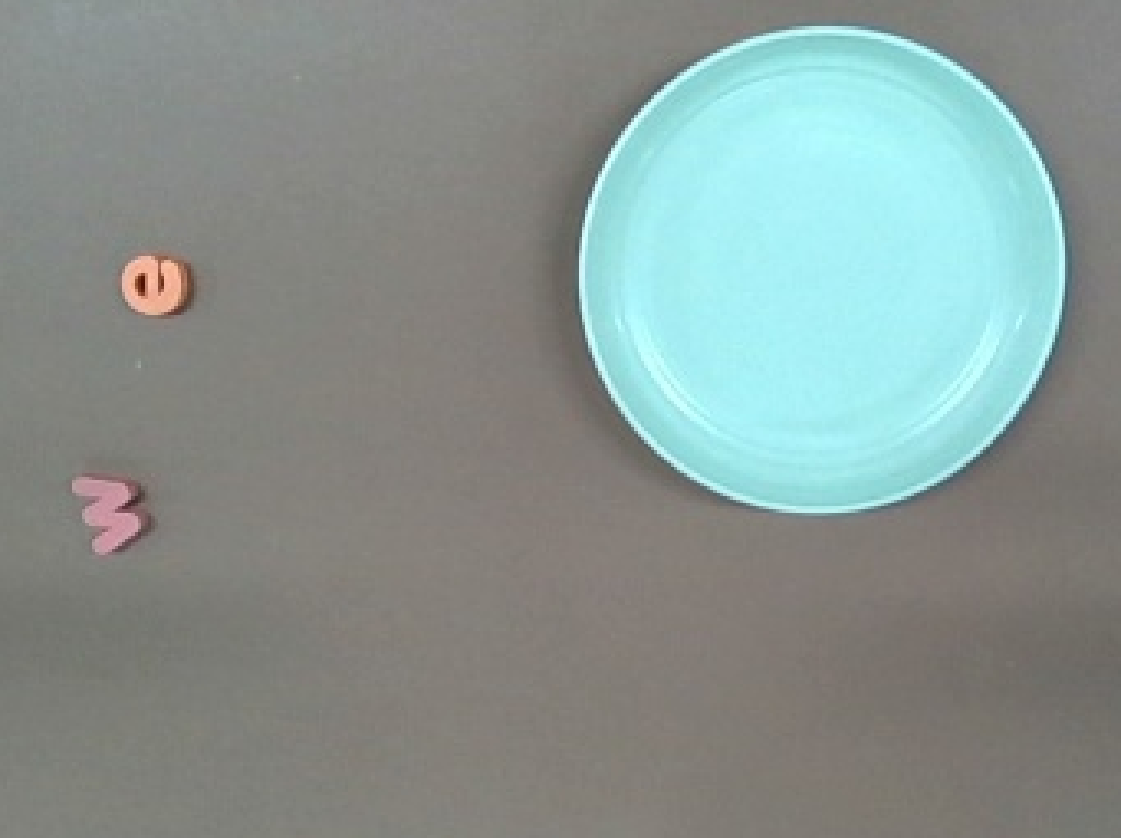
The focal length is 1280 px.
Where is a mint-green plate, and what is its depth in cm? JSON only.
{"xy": [823, 274], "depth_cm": 53.7}
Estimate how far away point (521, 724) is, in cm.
58.3
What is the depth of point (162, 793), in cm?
58.8
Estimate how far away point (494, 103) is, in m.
0.53
